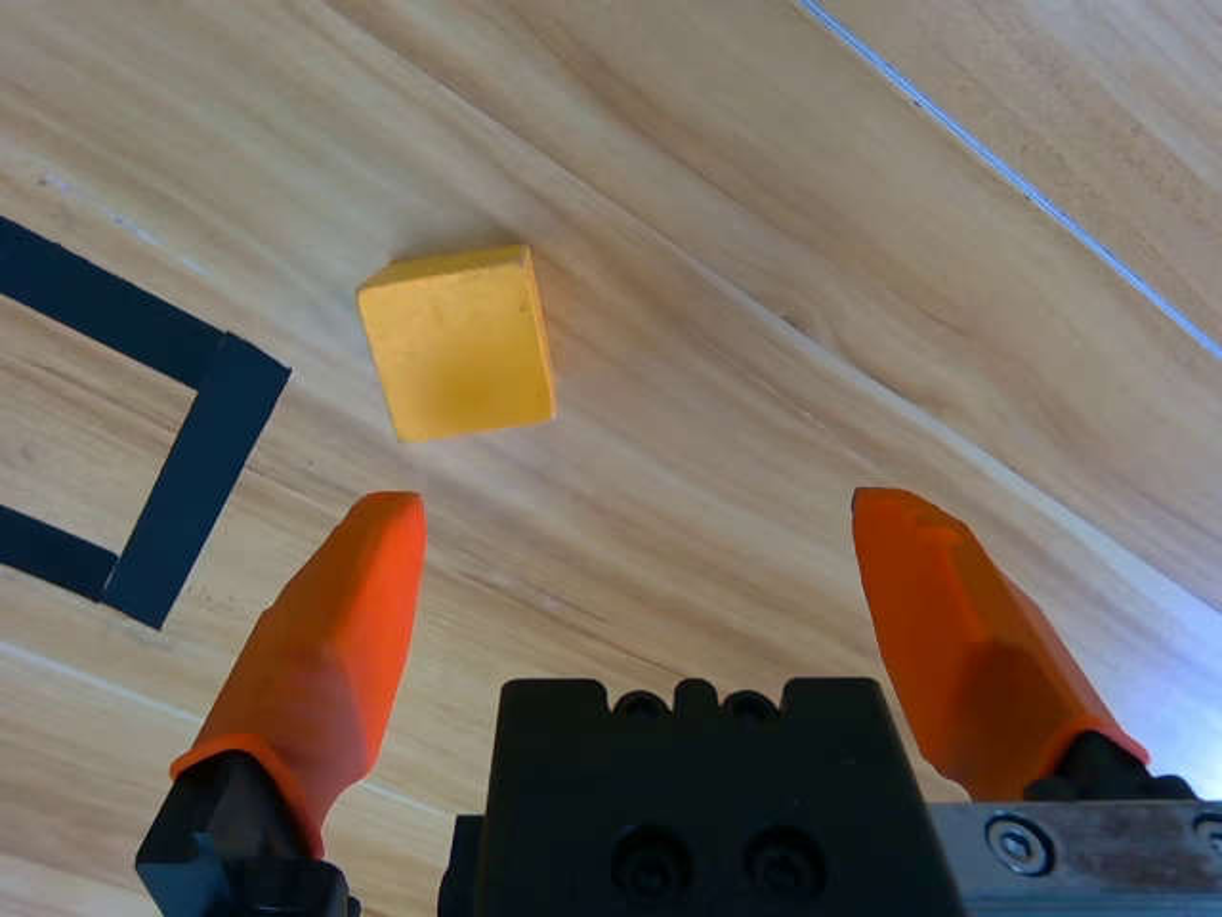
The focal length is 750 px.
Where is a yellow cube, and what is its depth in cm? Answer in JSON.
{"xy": [451, 319], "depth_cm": 17.1}
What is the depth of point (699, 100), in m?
0.19
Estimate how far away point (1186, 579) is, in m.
0.27
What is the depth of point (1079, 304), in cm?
22.5
